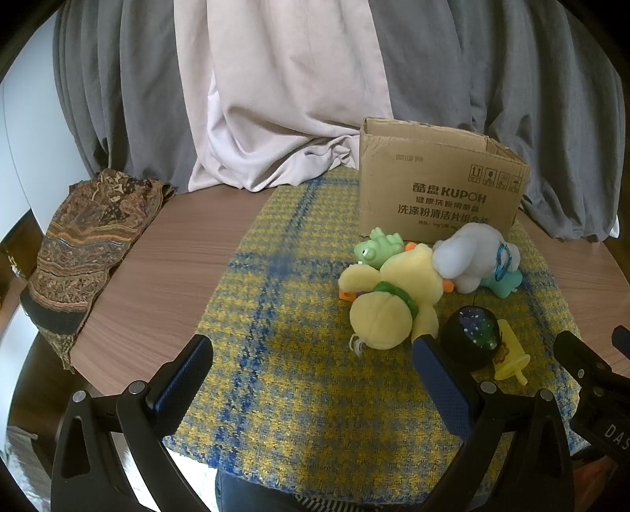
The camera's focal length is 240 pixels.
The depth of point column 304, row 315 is 263 mm.
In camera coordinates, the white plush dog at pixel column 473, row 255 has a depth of 202 mm.
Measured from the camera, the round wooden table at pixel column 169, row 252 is 391 mm away.
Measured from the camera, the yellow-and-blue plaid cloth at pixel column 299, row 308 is 272 mm away.
